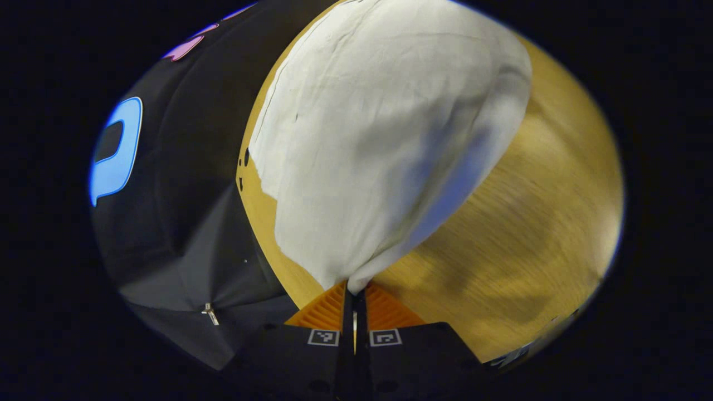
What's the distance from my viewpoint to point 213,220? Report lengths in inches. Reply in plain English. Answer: Depth: 18.2 inches.
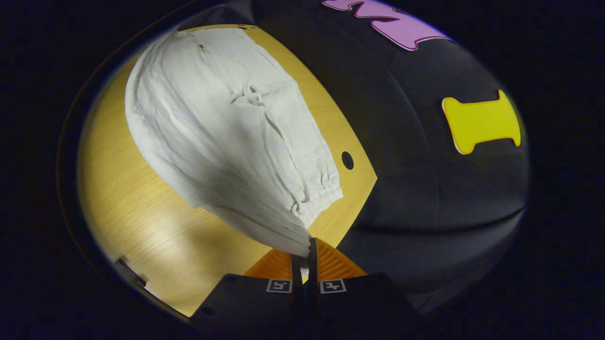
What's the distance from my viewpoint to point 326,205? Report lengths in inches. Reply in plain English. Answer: Depth: 12.0 inches.
